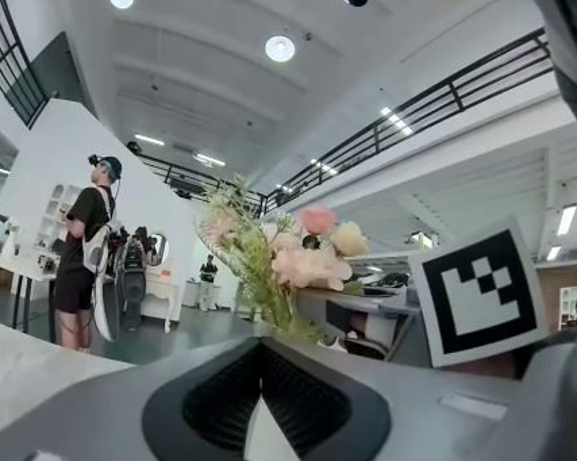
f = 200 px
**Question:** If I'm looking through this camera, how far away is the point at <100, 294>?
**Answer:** Around 88 cm

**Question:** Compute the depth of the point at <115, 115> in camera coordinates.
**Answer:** Around 498 cm

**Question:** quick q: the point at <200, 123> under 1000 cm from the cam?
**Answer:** Yes

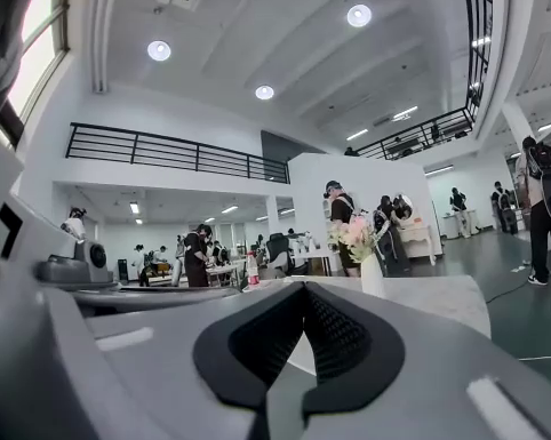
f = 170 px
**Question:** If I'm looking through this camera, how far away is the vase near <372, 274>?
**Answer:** Around 47 cm

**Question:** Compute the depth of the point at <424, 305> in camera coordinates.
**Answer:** Around 41 cm

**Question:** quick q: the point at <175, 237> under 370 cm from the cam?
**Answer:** No

